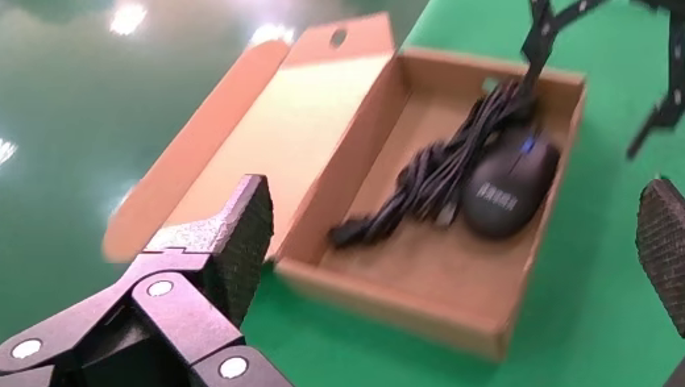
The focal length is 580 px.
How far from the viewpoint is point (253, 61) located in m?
0.69

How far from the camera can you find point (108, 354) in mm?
104

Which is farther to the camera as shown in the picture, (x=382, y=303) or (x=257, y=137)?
(x=257, y=137)

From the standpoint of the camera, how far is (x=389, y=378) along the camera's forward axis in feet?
1.42

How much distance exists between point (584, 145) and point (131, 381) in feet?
1.53

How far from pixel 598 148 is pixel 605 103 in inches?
2.14

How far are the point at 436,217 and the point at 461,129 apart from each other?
0.294ft

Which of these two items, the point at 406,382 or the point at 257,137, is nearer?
the point at 406,382

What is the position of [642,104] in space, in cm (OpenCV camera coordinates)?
(28.0, -8.3, 50.0)

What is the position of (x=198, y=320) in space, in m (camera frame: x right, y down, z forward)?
(-0.024, 0.022, 0.104)

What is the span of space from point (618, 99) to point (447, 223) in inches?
8.21

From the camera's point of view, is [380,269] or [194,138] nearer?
[380,269]

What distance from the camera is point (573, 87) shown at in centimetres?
47.7

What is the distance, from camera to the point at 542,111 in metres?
0.51

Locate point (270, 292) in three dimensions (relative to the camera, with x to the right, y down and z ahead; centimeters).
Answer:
(-5.9, 8.4, 50.5)

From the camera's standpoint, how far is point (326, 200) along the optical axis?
50.1 centimetres

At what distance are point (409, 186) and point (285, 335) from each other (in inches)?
6.25

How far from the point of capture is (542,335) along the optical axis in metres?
0.41

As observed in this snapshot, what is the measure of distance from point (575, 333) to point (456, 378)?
93mm

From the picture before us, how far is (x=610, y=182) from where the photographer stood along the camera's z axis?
1.527ft

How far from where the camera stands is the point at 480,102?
525 mm
